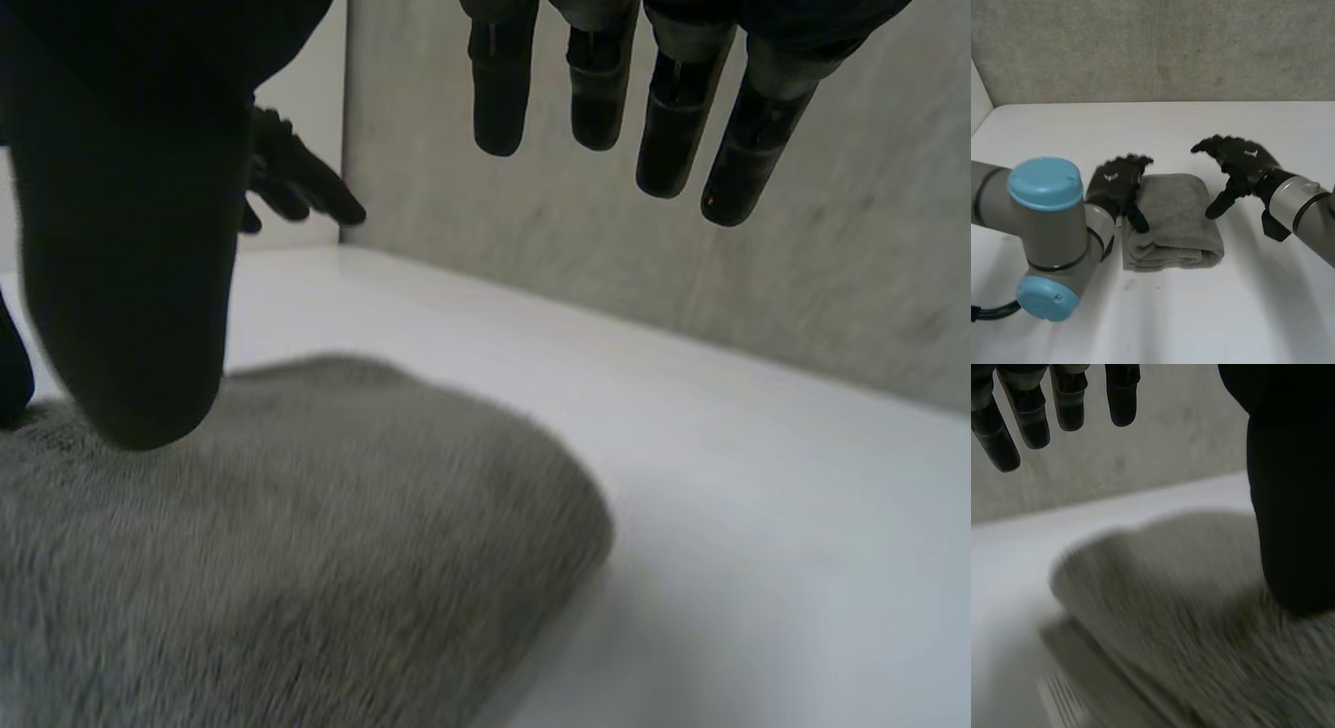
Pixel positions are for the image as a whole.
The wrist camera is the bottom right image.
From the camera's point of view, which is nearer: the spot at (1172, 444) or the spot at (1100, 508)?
The spot at (1100, 508)

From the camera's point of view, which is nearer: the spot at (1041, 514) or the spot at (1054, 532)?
The spot at (1054, 532)

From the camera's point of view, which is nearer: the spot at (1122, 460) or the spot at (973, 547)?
The spot at (973, 547)

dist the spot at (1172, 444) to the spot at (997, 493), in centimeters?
40.2 cm

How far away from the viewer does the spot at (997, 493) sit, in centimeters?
58.5 cm

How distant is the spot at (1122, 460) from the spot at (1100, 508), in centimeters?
14.0 cm

